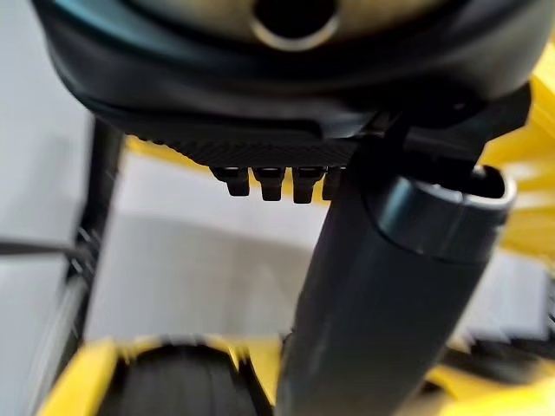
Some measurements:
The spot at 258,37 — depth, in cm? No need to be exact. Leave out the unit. 4
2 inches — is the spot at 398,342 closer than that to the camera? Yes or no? No.
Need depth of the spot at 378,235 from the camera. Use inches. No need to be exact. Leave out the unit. 2
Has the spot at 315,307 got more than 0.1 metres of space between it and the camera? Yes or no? No.
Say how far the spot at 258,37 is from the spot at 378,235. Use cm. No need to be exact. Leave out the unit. 4
